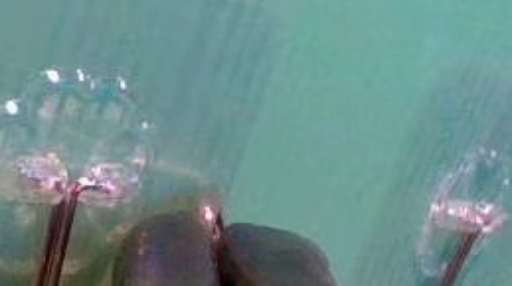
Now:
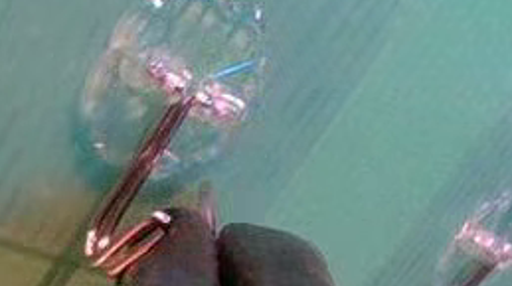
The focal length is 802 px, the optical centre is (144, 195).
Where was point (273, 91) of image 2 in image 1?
[167, 148]
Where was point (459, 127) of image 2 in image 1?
[390, 112]
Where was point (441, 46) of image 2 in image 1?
[340, 43]
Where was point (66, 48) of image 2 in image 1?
out of view
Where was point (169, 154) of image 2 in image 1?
[80, 242]
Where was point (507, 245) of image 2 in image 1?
[486, 207]
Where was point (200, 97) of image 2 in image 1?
[87, 183]
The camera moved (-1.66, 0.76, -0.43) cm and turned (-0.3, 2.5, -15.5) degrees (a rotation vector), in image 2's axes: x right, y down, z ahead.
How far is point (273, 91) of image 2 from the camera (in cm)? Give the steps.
Match in image 1: (167, 148)
Lens distortion: small
With the camera's turn undone = (167, 148) rotated by (0.3, -2.5, 15.5) degrees = (145, 147)
Parallax in x = 145 - 273 = -128 px
Pixels from centre = 145 - 144 = 1 px
Depth = (focal length * move right - pixels from centre * move ahead) / parallax = (802 * (-1.66) - 1 * (-0.43)) / (-128) = (-1331.32 - (-0.43)) / (-128) = -1330.89 / (-128) = 10.4 cm
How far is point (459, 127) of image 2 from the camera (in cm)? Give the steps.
Match in image 1: (390, 112)
Lens distortion: small
With the camera's turn undone = (390, 112) rotated by (0.3, -2.5, 15.5) degrees = (366, 172)
Parallax in x = 366 - 459 = -93 px
Pixels from centre = 366 - 144 = 222 px
Depth = (focal length * move right - pixels from centre * move ahead) / parallax = (802 * (-1.66) - 222 * (-0.43)) / (-93) = (-1331.32 - (-95.46)) / (-93) = -1235.86 / (-93) = 13.3 cm
